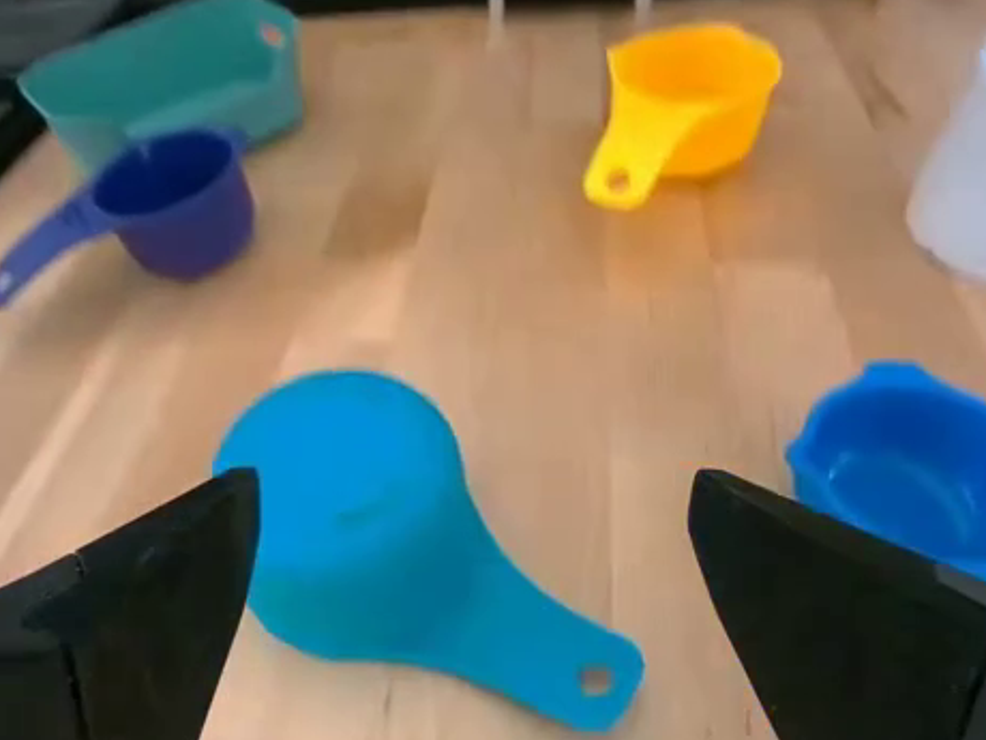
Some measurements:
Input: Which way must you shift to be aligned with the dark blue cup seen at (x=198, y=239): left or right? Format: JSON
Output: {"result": "left"}
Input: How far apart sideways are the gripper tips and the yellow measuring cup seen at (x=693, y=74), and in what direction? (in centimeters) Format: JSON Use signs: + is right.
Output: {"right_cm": 14.0}
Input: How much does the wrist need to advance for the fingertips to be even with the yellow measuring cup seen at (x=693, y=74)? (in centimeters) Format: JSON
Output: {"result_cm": 30.2}
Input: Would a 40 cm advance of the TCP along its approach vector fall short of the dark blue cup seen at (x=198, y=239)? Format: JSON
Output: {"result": false}
